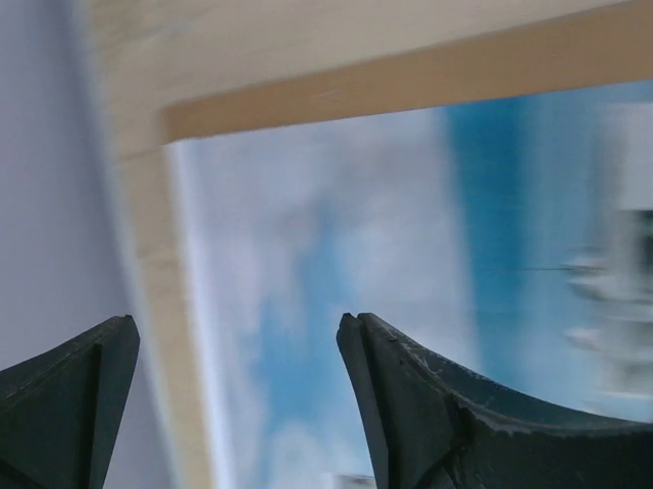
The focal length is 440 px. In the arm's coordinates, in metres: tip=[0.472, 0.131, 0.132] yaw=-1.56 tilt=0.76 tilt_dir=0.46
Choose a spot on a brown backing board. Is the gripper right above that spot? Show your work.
Brown backing board: at (618, 43)
Where the gripper would land: (324, 264)
Gap right in the picture ≈ 0.125 m
Gap up in the picture ≈ 0.106 m
Picture right, in the arm's axes = (cos(yaw), sin(yaw)) = (cos(-1.56), sin(-1.56)) = (0.011, -1.000)
Picture up, in the arm's axes = (-sin(yaw), cos(yaw)) = (1.000, 0.011)
Move = gap right × picture right + gap up × picture up = 0.125 × (0.011, -1.000) + 0.106 × (1.000, 0.011) = (0.107, -0.124) m
Goal = tip + move = (0.472, 0.131) + (0.107, -0.124) = (0.579, 0.007) m
Length of the move = √(0.107² + (-0.124)²) = 0.164 m
Lined up (within 0.02 m)? 0.164 ≥ 0.02, so no
